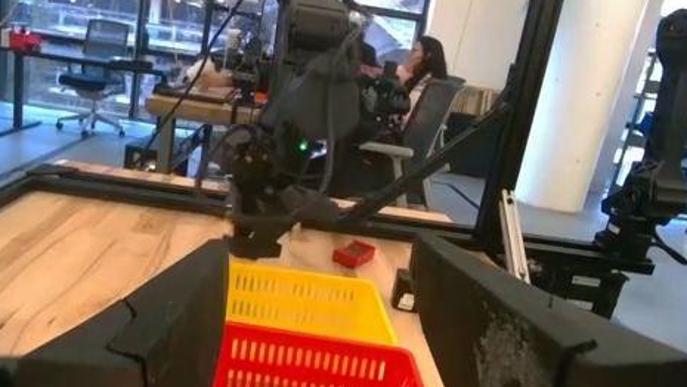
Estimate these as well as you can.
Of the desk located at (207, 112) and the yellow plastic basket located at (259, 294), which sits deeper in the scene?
the desk

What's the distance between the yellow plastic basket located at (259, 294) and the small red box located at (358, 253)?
roughly 9.0 inches

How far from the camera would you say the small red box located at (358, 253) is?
roughly 25.9 inches

